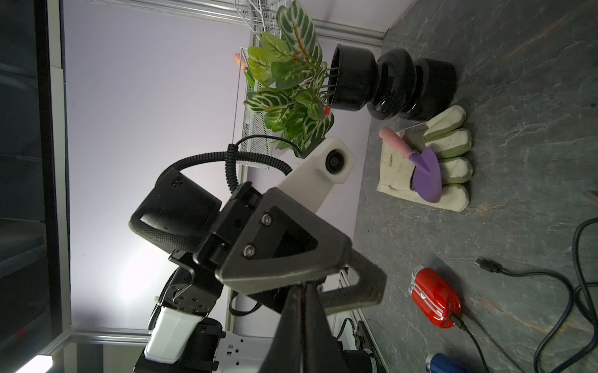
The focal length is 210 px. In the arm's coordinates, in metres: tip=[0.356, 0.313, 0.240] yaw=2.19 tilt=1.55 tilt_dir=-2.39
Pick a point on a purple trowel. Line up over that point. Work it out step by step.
Purple trowel: at (427, 168)
Going straight down, the gripper lands: right of the image
Offset right in the image ≈ -0.052 m
Offset up in the image ≈ 0.244 m
Image right, in the arm's axes = (cos(yaw), sin(yaw)) = (cos(2.19), sin(2.19)) = (-0.580, 0.814)
Image up, in the arm's axes = (-sin(yaw), cos(yaw)) = (-0.814, -0.580)
Move = offset right × image right + offset up × image up = -0.052 × (-0.580, 0.814) + 0.244 × (-0.814, -0.580) = (-0.168, -0.184) m
Goal = tip + move = (0.356, 0.313) + (-0.168, -0.184) = (0.188, 0.129) m
Distance to move = √((-0.168)² + (-0.184)²) = 0.249 m
Already lined up (within 0.02 m)? 0.249 ≥ 0.02, so no
